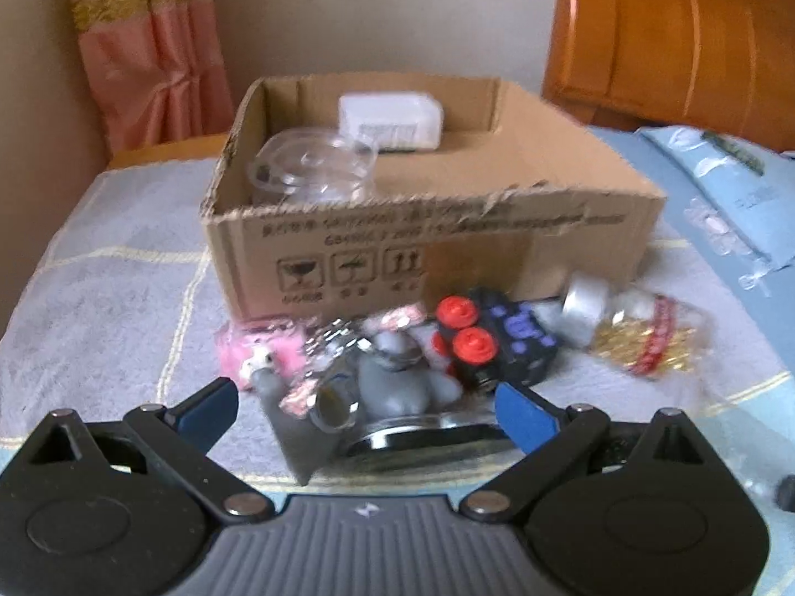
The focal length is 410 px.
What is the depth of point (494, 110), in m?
0.391
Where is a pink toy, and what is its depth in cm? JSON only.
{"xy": [256, 356], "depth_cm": 17.6}
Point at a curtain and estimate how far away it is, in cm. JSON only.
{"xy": [150, 24], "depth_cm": 46.5}
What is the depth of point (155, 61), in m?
0.514
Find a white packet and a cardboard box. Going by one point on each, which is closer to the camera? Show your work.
White packet: pixel (391, 121), depth ≈ 32.5 cm
Cardboard box: pixel (427, 245), depth ≈ 18.5 cm
Compare the depths: 18.5 < 32.5
Closer: cardboard box
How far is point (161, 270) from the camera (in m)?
0.250
